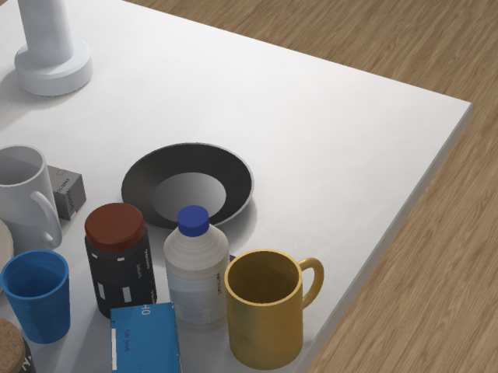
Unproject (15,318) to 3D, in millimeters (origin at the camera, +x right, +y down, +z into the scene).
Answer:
(-241, 137, 1114)

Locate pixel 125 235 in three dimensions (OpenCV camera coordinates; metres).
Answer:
(-0.117, 0.047, 1.028)

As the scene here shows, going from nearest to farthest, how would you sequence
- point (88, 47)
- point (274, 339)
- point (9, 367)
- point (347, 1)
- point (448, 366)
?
point (9, 367), point (274, 339), point (88, 47), point (448, 366), point (347, 1)

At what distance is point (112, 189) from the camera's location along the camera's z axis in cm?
125.5

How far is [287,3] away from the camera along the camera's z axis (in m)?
2.680

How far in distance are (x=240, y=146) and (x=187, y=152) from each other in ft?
0.228

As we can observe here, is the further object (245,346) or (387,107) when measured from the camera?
(387,107)

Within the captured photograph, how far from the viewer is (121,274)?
1.050 meters

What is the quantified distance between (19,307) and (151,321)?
0.455ft

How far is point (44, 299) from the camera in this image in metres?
1.033

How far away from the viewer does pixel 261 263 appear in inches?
41.43

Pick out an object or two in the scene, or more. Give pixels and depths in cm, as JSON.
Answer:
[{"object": "mug", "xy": [268, 323], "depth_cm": 100.5}]

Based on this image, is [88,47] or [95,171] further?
[88,47]

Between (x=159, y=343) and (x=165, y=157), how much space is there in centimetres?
33.9

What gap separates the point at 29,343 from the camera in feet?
3.573

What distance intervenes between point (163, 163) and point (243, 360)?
30.4 centimetres

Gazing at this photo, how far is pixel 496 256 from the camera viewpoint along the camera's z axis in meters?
2.018

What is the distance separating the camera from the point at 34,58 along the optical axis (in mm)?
1378
